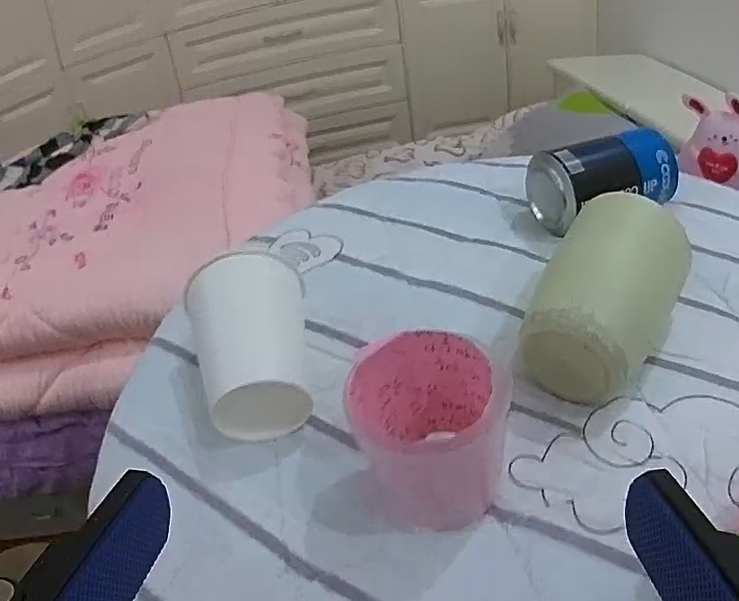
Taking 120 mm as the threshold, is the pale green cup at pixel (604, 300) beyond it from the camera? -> Yep.
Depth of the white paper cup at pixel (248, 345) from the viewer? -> 261 mm.
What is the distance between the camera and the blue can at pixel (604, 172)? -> 353 mm.
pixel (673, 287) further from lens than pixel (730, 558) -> Yep.
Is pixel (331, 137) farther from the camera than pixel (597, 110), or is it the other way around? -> Pixel (331, 137).
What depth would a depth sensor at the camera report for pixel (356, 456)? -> 262 mm.
